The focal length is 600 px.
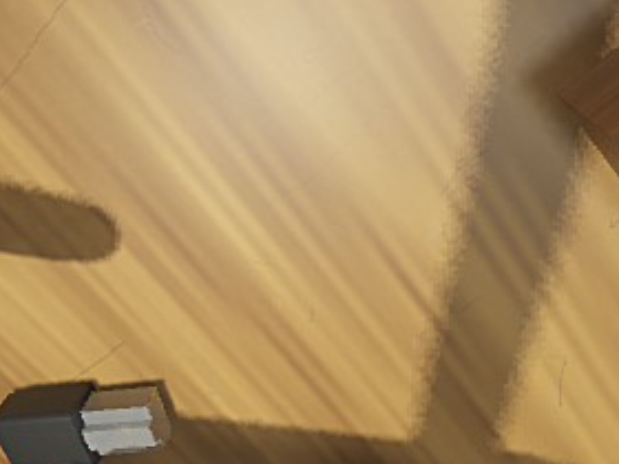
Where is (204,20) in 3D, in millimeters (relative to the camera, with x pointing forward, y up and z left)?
(94, 30, 16)

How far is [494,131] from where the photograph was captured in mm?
98

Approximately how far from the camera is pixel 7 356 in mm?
121

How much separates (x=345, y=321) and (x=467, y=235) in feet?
0.085

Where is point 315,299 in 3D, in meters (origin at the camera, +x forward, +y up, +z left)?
(0.111, -0.013, -0.001)

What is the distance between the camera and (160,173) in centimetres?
10.3

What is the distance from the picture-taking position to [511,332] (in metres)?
0.111

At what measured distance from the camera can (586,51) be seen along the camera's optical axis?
0.094 m

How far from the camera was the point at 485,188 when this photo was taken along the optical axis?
4.00 inches

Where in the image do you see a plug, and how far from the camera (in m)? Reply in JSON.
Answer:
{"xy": [78, 425], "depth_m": 0.112}

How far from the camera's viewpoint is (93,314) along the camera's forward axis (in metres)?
0.115

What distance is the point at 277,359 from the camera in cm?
11.7
